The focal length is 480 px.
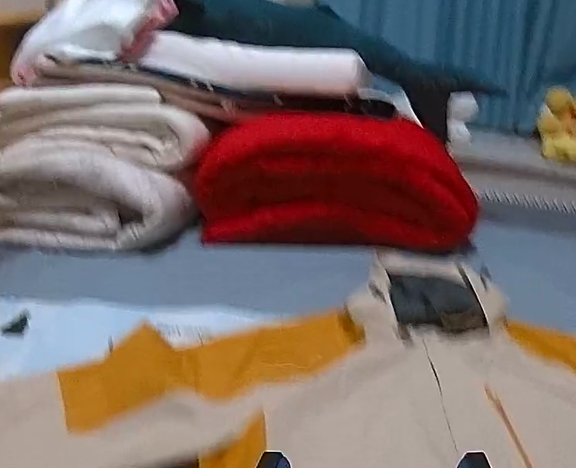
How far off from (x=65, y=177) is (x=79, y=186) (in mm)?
38

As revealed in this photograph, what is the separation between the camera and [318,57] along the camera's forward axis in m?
0.94

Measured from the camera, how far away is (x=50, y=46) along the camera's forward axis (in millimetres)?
930

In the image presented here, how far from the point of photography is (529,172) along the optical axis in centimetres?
130.1

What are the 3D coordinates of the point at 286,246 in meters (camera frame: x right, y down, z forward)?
(-0.003, 0.024, 0.951)

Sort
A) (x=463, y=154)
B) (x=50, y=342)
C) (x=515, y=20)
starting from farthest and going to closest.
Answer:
(x=515, y=20)
(x=463, y=154)
(x=50, y=342)

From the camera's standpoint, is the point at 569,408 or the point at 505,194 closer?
the point at 569,408

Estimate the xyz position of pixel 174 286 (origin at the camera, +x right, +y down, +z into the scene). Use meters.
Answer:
(-0.196, 0.083, 0.800)

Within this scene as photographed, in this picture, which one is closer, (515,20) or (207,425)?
(207,425)

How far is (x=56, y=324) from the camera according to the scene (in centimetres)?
69.3

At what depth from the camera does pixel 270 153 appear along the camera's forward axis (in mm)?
869

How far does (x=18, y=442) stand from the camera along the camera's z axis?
0.44 meters

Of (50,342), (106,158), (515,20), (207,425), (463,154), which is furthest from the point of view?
(515,20)

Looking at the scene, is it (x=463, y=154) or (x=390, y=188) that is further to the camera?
(x=463, y=154)

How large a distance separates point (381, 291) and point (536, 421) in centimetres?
29.9

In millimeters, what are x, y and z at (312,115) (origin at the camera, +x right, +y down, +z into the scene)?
(43, -236, 929)

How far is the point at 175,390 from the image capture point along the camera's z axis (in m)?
0.48

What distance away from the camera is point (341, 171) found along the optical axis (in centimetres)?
86.9

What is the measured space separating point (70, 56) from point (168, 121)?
0.28 m

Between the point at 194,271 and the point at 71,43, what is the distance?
60.3 cm

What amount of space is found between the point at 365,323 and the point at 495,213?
775mm

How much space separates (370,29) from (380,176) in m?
1.26

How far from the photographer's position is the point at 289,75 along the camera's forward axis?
3.081ft
